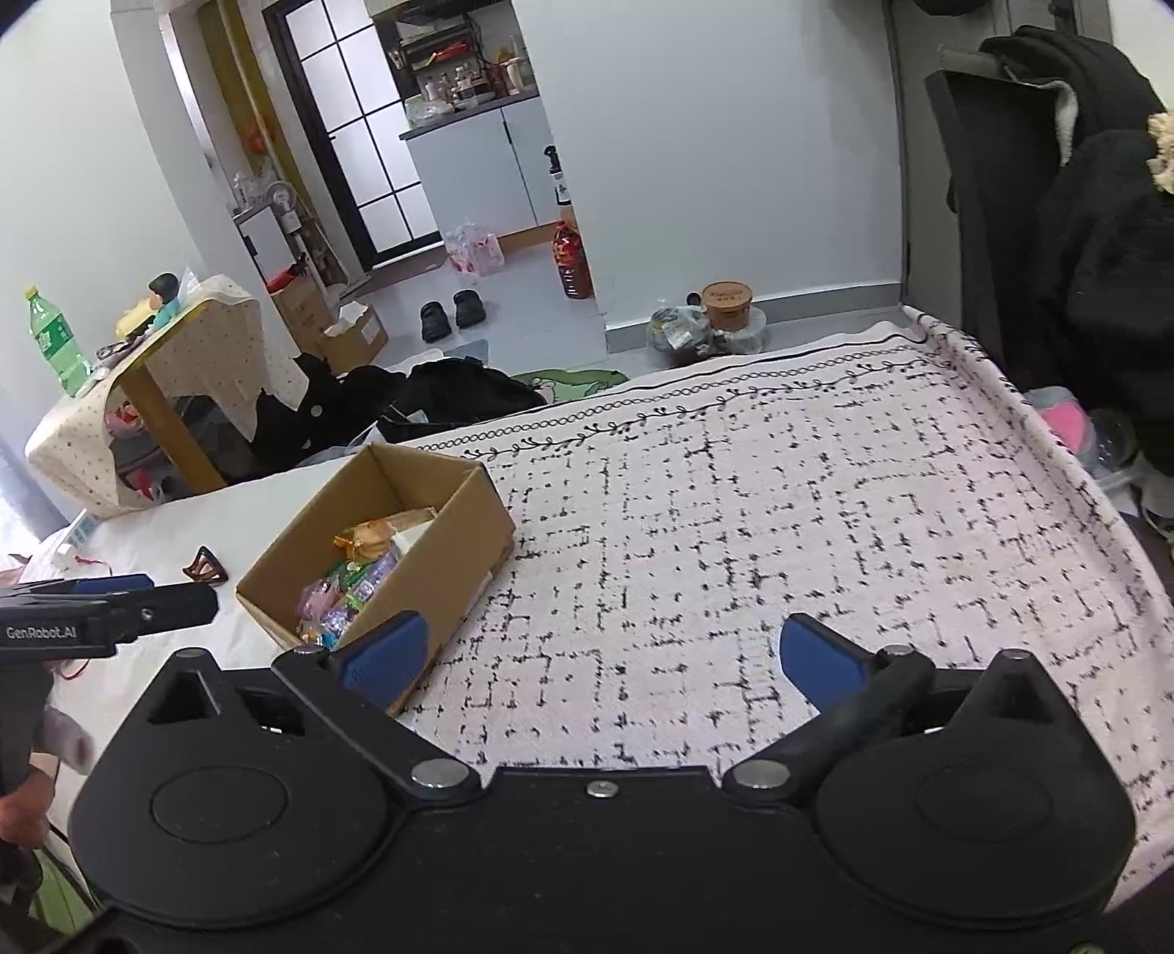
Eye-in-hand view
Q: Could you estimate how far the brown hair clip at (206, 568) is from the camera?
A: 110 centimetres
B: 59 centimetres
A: B
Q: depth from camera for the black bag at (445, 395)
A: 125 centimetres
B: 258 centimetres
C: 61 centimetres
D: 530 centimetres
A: A
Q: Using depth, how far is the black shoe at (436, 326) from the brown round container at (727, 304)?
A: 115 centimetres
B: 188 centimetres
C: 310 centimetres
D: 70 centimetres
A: A
